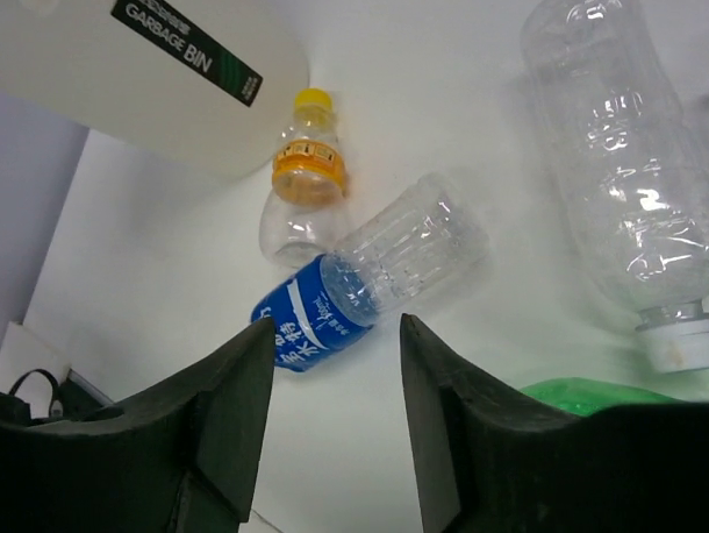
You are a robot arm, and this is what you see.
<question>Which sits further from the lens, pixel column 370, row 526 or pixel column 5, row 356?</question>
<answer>pixel column 5, row 356</answer>
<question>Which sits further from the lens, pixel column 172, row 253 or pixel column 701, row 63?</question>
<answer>pixel column 172, row 253</answer>
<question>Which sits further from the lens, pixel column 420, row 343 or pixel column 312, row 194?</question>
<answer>pixel column 312, row 194</answer>
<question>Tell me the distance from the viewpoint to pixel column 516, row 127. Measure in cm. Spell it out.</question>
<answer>thirty-one centimetres</answer>
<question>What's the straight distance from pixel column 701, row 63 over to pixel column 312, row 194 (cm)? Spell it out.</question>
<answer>twenty-five centimetres</answer>
